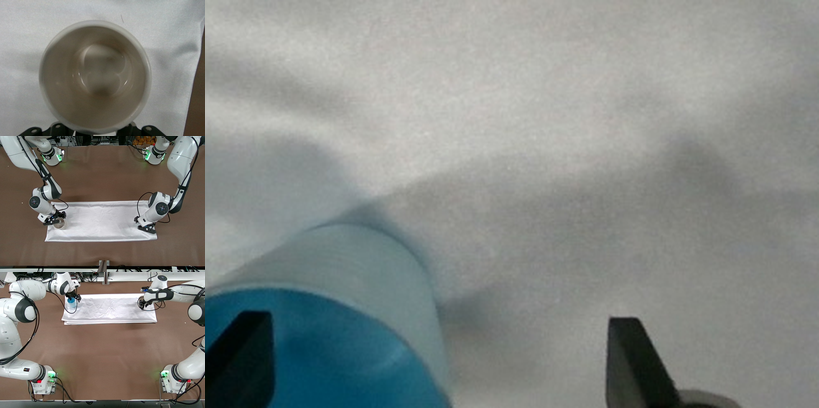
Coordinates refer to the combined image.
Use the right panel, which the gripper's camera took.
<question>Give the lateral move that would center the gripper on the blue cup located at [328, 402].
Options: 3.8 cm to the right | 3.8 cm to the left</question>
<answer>3.8 cm to the left</answer>
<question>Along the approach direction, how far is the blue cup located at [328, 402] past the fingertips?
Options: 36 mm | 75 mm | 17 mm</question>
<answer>36 mm</answer>
